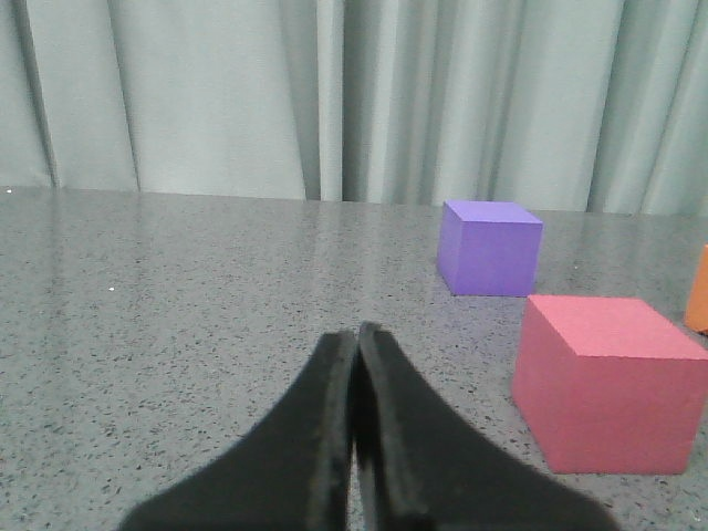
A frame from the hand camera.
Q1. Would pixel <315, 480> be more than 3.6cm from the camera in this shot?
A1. yes

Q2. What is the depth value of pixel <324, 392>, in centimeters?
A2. 8.9cm

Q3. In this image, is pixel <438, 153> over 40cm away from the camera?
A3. yes

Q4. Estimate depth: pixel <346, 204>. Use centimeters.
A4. 65.6cm

